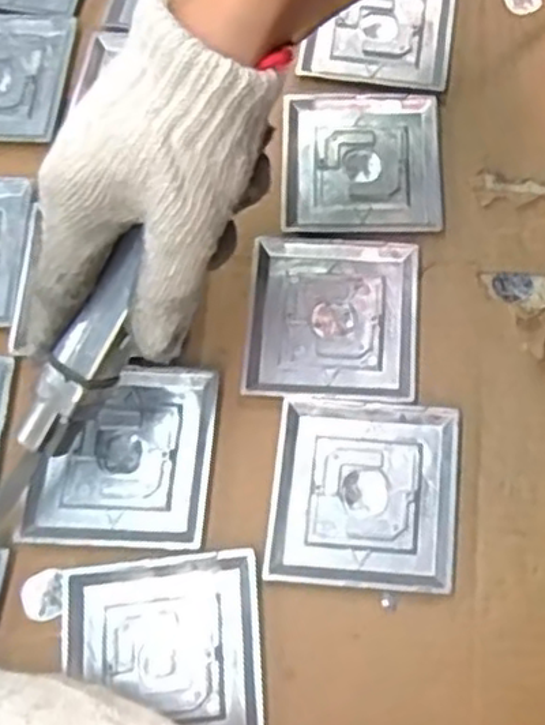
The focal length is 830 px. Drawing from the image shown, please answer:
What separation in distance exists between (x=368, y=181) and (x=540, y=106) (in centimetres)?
11.6

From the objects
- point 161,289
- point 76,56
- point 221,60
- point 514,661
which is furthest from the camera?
point 76,56

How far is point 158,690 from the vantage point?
1.313 feet

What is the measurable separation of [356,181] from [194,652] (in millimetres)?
259

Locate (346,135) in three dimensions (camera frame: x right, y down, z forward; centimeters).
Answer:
(4.4, -13.3, 47.5)

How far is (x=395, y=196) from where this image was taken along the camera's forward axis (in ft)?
1.51

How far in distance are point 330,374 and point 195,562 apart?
11.4 centimetres

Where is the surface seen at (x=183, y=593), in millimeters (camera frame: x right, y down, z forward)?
(-40, 108, 411)

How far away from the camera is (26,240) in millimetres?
477

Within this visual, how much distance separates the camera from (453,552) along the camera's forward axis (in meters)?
0.40

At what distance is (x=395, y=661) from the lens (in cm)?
39.6

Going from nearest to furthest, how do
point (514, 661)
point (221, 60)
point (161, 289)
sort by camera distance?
point (221, 60) → point (161, 289) → point (514, 661)

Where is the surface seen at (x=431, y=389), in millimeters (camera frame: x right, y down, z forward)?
(84, 13, 429)

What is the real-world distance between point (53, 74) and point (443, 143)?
237 mm

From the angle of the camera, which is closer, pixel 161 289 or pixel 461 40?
pixel 161 289

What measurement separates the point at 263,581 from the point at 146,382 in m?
0.12

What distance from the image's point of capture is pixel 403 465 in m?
0.42

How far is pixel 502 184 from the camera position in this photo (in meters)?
0.46

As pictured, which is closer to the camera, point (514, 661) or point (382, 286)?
point (514, 661)

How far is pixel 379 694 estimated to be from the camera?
39.3cm

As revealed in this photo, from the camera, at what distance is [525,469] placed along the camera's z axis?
415mm

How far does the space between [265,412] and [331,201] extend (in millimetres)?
126
